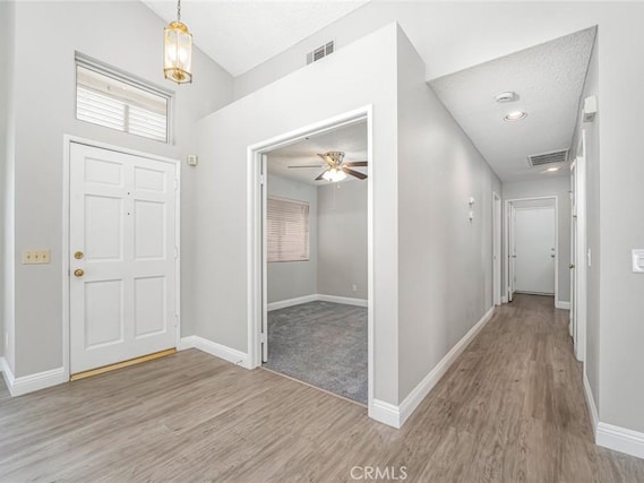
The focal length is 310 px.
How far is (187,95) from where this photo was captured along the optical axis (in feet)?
11.9

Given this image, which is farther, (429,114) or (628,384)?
(429,114)

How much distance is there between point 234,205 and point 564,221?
604 cm

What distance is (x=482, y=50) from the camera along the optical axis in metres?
2.40

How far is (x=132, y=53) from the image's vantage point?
3194 mm

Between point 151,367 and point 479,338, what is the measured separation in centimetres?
384

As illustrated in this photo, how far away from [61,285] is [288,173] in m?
3.86

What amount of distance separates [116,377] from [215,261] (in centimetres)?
138

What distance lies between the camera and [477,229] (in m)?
4.22

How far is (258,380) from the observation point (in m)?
2.76

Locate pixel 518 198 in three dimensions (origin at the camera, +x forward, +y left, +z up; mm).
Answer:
(6254, -3966, 865)

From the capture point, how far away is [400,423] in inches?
81.3

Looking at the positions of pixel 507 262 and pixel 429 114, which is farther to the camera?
pixel 507 262

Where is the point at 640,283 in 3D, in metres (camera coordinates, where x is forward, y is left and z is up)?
(1.77, -1.80, -0.24)

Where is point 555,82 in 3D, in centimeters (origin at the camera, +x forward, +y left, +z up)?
(259, -194, 133)

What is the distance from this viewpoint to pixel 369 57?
2208 mm

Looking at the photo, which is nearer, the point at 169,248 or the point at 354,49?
the point at 354,49

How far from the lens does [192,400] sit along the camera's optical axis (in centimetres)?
240

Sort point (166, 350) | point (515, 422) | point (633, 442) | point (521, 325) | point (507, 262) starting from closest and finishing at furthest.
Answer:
point (633, 442) → point (515, 422) → point (166, 350) → point (521, 325) → point (507, 262)

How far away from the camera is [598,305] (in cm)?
198

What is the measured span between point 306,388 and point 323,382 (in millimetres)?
176

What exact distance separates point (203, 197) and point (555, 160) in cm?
519

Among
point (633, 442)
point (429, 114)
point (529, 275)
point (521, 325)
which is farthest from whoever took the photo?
point (529, 275)
